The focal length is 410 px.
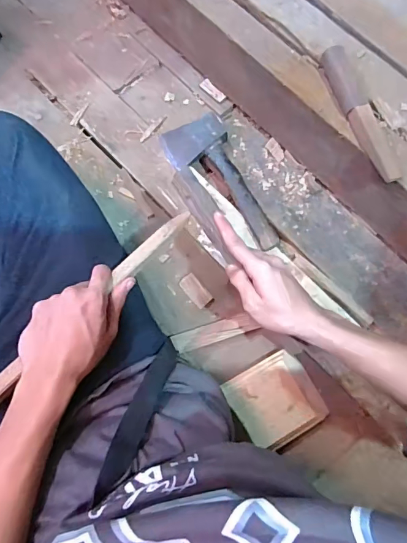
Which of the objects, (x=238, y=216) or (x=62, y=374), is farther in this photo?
(x=238, y=216)

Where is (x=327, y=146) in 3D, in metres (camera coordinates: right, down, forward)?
(0.195, -0.197, 0.617)

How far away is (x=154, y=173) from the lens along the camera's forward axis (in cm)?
69.3

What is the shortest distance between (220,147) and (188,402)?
1.386ft

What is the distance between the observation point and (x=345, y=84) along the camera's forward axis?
0.555 m

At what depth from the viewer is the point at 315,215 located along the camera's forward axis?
671 mm

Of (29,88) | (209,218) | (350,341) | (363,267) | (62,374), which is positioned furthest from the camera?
(29,88)

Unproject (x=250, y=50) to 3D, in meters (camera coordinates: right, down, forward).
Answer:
(0.073, -0.344, 0.601)

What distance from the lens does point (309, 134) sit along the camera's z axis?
628 mm

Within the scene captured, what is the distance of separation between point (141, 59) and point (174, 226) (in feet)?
1.470

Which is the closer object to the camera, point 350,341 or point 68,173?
point 350,341

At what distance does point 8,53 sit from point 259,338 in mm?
706

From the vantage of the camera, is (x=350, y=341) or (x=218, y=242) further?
(x=218, y=242)

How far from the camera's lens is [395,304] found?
63.4 cm

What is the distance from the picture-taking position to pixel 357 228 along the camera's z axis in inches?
26.30

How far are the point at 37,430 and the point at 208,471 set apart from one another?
15.2cm

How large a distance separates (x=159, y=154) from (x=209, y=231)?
27.8 centimetres

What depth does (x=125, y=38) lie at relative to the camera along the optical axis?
76.1 centimetres

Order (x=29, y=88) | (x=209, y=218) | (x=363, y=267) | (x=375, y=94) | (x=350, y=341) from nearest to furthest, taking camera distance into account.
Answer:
(x=350, y=341) < (x=209, y=218) < (x=375, y=94) < (x=363, y=267) < (x=29, y=88)

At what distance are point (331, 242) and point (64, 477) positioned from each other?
1.610ft

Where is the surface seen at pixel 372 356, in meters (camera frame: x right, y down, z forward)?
(0.176, 0.085, 0.428)

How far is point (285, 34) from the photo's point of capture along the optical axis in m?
0.619

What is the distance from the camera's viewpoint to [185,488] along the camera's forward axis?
334mm
